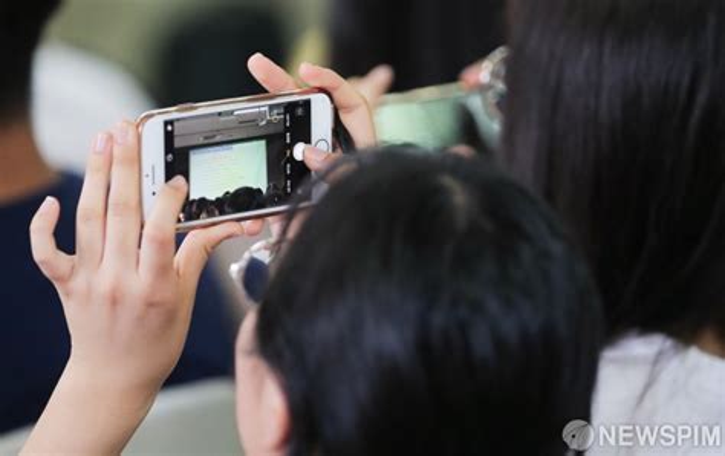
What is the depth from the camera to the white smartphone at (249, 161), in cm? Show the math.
Edges: (139, 174), (333, 149)
True size parallel to the image plane ≈ 12.9 cm
Size in the image = √((333 - 139)² + (174 - 149)²) = 196 px
Focal length ≈ 4390 px
Depth = focal length · true size / size in the image = 4390 · 12.9 / 196 = 288.9 cm
